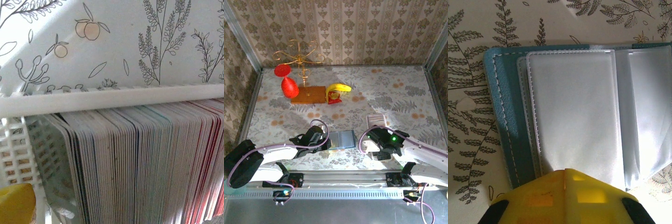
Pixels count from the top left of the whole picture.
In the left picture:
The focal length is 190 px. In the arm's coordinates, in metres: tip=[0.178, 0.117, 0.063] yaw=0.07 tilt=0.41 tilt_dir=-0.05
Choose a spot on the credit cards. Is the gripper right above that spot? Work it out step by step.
Credit cards: pixel (156, 168)
Where the gripper would land: (130, 191)
Error right in the picture ~ 0.012 m
Error up in the picture ~ 0.012 m
Picture right, in the arm's axes = (cos(yaw), sin(yaw)) = (cos(0.07), sin(0.07)) = (0.998, 0.070)
Picture up, in the arm's axes = (-sin(yaw), cos(yaw)) = (-0.070, 0.998)
Move = error right * picture right + error up * picture up = 0.012 * (0.998, 0.070) + 0.012 * (-0.070, 0.998) = (0.011, 0.013) m
Target = tip + move = (0.178, 0.117) + (0.011, 0.013) = (0.189, 0.130) m
Length of the move = sqrt(0.011**2 + 0.013**2) = 0.017 m
Lined up (within 0.02 m)? 0.017 < 0.02, so yes
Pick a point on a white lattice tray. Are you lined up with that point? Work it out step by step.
White lattice tray: pixel (8, 153)
Where the gripper would land: (130, 191)
Error right in the picture ~ -0.055 m
Error up in the picture ~ 0.008 m
Picture right, in the arm's axes = (cos(yaw), sin(yaw)) = (cos(0.07), sin(0.07)) = (0.998, 0.070)
Picture up, in the arm's axes = (-sin(yaw), cos(yaw)) = (-0.070, 0.998)
Move = error right * picture right + error up * picture up = -0.055 * (0.998, 0.070) + 0.008 * (-0.070, 0.998) = (-0.055, 0.004) m
Target = tip + move = (0.178, 0.117) + (-0.055, 0.004) = (0.123, 0.121) m
Length of the move = sqrt((-0.055)**2 + 0.004**2) = 0.055 m
Lined up (within 0.02 m)? 0.055 >= 0.02, so no
